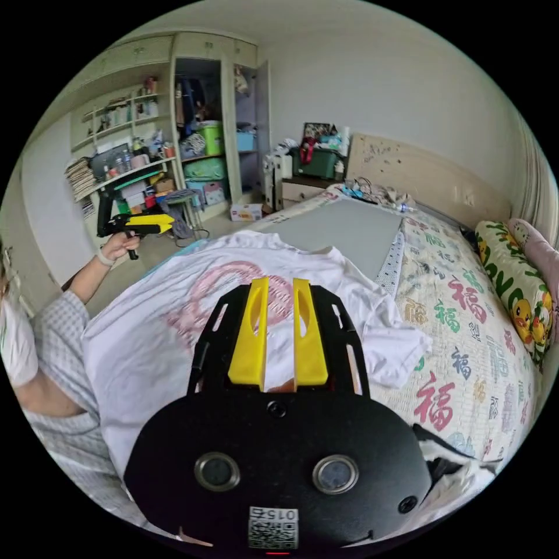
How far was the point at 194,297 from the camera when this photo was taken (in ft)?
1.312

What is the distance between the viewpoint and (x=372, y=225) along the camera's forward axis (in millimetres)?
794

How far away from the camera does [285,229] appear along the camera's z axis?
0.711m

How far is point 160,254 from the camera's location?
160.2 centimetres

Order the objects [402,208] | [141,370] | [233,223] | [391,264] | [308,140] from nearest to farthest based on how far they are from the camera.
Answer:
1. [141,370]
2. [391,264]
3. [402,208]
4. [308,140]
5. [233,223]

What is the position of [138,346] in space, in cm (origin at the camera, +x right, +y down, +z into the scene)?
(-33.0, 14.3, 28.6)

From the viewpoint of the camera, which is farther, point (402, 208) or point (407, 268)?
point (402, 208)

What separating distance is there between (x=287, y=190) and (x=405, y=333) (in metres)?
1.812

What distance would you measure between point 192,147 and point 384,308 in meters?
2.440

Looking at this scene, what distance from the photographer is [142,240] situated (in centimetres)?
183.3

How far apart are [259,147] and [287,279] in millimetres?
2646

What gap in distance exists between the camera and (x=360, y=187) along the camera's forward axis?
1289mm

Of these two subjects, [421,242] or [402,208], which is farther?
[402,208]

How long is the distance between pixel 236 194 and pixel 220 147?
0.735m

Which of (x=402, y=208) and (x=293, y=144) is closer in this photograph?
(x=402, y=208)

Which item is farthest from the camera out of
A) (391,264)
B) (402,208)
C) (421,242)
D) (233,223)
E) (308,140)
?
(233,223)

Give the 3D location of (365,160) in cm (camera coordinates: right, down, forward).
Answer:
(96.5, -140.0, 141.6)

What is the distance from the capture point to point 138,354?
0.272 meters

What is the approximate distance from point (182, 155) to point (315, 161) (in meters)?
1.575

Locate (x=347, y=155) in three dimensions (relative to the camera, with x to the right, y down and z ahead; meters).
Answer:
(0.784, -1.495, 1.493)

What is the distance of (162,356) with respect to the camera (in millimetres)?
277

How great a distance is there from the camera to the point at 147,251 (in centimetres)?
165.7

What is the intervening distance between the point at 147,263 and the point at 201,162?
1436mm
